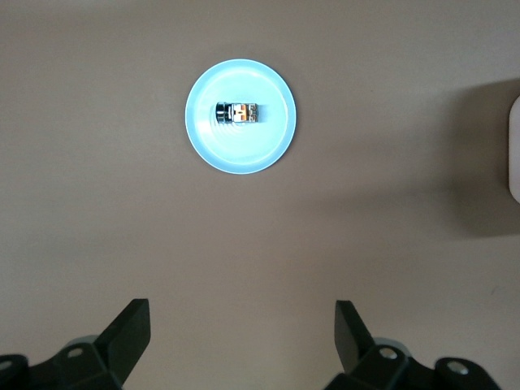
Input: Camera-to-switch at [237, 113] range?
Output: 19.9 inches
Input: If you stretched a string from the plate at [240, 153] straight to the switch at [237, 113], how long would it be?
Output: 2.8 inches
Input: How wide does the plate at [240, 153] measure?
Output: 7.4 inches
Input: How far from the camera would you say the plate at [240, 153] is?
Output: 21.5 inches
